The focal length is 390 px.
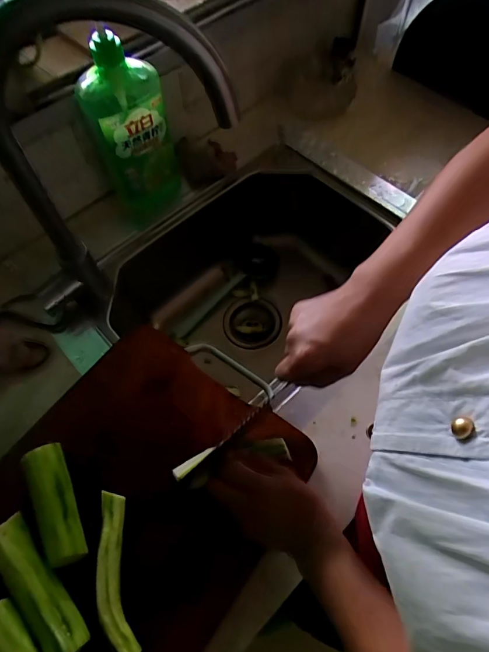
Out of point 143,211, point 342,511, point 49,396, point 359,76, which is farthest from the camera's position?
point 359,76

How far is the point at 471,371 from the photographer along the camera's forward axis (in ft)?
0.670

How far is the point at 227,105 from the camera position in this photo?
0.347 m

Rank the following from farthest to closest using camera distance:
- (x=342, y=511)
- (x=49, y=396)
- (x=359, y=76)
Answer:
(x=359, y=76) > (x=49, y=396) > (x=342, y=511)

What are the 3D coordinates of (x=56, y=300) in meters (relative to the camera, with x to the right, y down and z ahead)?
(-0.242, -0.033, 0.500)

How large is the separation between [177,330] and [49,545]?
16.07 inches

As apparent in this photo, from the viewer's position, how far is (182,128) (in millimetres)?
667

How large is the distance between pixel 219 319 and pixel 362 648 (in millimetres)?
529

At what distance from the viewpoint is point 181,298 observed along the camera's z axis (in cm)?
73.8

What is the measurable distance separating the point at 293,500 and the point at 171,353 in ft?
0.721

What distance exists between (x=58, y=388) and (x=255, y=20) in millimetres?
662

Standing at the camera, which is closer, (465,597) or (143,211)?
(465,597)

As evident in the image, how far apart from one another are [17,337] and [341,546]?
0.456 metres

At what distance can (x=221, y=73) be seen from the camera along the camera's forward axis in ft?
1.067

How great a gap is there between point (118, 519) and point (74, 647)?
0.098 m

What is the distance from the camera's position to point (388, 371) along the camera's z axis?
0.849ft

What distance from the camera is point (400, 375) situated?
245 millimetres

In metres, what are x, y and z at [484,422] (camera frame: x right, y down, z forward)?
(0.119, 0.048, 0.192)

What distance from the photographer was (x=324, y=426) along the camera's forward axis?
464mm

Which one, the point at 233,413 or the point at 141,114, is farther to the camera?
the point at 141,114

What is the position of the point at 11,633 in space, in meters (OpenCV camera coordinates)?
(-0.197, 0.259, 0.328)

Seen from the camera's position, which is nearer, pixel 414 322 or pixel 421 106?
pixel 414 322

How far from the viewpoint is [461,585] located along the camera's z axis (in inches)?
6.69
